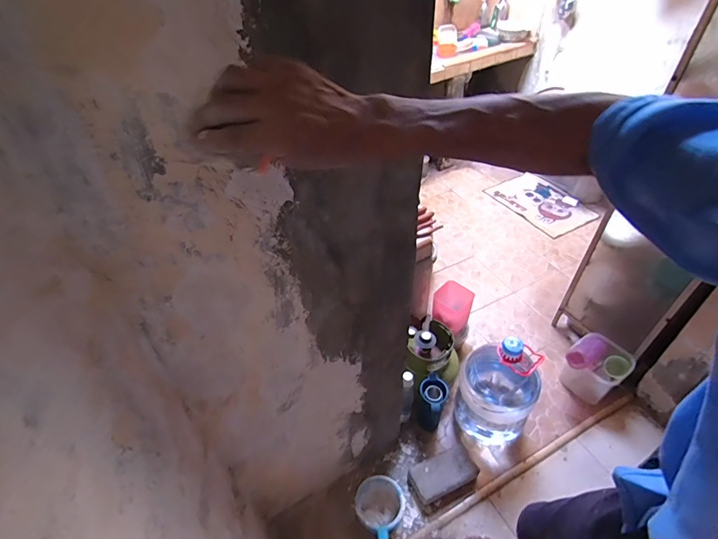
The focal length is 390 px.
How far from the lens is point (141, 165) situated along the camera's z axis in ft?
1.370

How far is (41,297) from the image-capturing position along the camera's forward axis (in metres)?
0.333

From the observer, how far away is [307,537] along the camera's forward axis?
120.0cm

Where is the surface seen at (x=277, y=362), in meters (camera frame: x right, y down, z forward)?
(-0.159, 0.181, 0.757)

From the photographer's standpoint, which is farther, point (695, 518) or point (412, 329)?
point (412, 329)

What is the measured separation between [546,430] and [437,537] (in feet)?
1.754

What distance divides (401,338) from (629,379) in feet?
3.345

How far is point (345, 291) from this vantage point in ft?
2.423

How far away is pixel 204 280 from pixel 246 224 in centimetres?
10.4

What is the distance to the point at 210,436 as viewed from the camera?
2.488 feet

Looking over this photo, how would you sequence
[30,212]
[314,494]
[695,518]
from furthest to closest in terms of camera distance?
1. [314,494]
2. [30,212]
3. [695,518]

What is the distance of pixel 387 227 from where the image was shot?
2.298 feet

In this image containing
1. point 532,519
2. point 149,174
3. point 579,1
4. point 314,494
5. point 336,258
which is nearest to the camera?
point 149,174

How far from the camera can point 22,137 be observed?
0.349 m

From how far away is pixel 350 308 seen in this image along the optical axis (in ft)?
2.562

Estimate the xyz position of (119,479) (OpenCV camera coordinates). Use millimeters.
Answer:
(-219, 192, 357)

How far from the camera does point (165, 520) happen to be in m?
0.424

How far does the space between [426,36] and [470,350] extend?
139.6 centimetres

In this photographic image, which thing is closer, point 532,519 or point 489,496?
point 532,519

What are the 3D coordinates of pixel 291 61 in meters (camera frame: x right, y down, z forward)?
(-0.053, -0.164, 0.308)

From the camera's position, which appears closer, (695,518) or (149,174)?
(695,518)

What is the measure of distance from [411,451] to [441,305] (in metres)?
0.529

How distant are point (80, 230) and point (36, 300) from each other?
0.129 m
